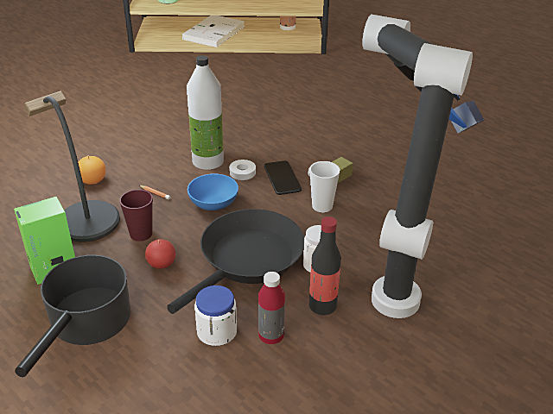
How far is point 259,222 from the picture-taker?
1676 mm

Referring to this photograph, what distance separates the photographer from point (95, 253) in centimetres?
160.8

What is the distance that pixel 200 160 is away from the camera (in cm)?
187.4

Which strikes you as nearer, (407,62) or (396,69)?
(407,62)

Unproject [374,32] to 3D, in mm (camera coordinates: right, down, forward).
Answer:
(215, -384, 1508)

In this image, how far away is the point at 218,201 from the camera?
5.796 feet

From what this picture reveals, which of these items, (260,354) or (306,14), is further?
(306,14)

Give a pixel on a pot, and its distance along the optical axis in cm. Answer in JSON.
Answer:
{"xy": [78, 294], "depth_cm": 149.4}

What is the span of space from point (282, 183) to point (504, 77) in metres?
1.00

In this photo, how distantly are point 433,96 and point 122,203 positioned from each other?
74.9cm

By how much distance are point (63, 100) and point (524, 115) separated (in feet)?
4.54

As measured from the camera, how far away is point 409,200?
4.337 ft

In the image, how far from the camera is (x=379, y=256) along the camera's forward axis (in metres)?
1.61

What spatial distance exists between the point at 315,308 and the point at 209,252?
295mm

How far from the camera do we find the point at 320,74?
92.61 inches

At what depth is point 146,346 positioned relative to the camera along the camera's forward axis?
1385mm

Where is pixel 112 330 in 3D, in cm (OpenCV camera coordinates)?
(-33.3, 25.2, 139.5)

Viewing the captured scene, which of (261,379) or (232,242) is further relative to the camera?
(232,242)
